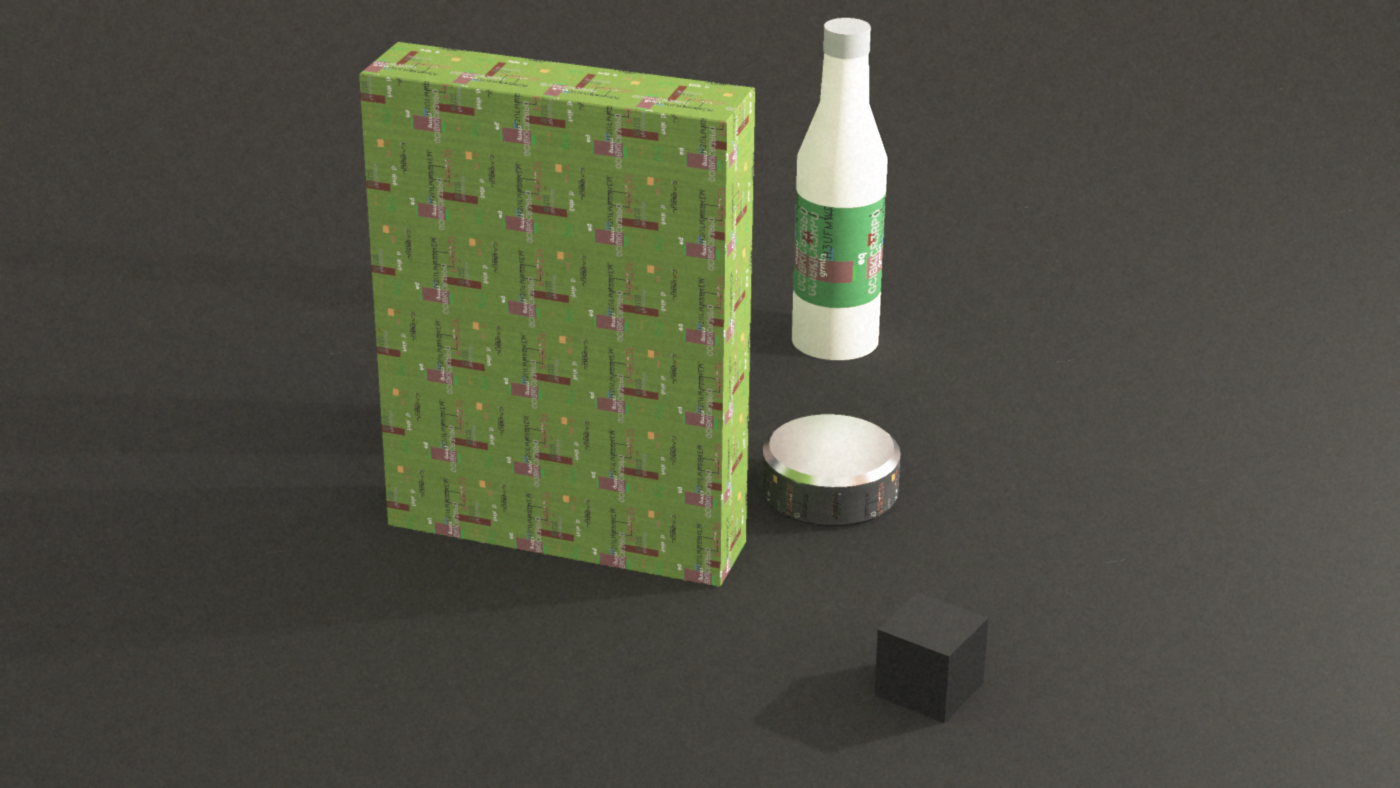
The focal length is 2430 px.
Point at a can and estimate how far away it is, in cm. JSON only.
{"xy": [830, 470], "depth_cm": 147.4}
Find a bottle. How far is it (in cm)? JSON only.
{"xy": [840, 207], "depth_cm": 161.4}
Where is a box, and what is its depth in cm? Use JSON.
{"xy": [562, 306], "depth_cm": 136.7}
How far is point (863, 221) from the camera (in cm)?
162.3
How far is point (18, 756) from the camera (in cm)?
128.0
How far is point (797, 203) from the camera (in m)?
1.639
